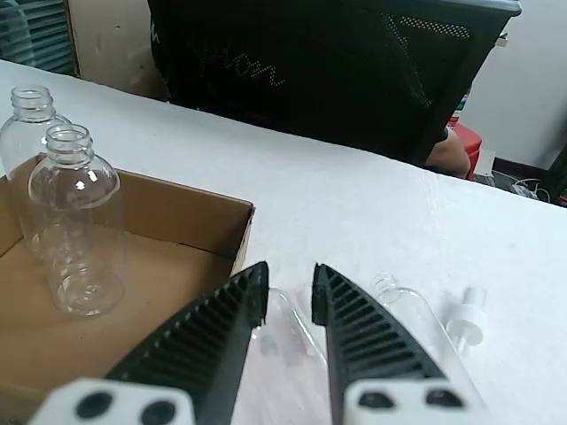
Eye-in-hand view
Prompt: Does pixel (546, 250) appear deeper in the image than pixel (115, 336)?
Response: yes

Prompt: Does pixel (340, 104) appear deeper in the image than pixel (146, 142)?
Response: yes

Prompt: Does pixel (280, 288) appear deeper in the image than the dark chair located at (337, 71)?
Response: no

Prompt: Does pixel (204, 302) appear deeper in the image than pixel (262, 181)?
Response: no

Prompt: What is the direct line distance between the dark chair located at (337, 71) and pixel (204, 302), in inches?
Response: roughly 19.2 inches

